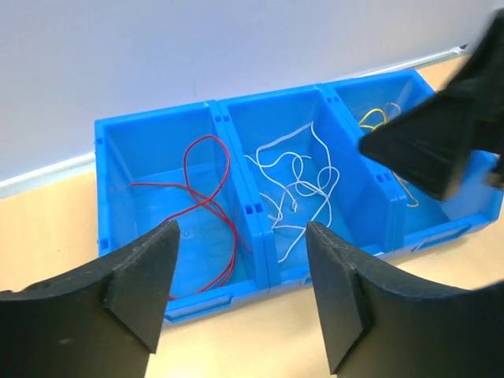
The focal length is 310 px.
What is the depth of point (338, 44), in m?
0.547
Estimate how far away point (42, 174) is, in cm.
46.9
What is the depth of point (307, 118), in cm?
46.1
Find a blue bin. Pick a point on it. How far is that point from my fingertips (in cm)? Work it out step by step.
Where the fingertips would meet: pixel (242, 227), depth ≈ 14.9 cm
Blue bin: pixel (140, 147), depth ≈ 41.4 cm
Ahead = object depth - fingertip depth = 41.4 - 14.9 = 26.5 cm
Right of the fingertips ≈ -14.7 cm
Down from the fingertips ≈ -7.8 cm
Straight-line distance = sqrt(ahead^2 + right^2 + down^2) = sqrt(26.5^2 + (-14.7)^2 + (-7.8)^2) = 31.3 cm
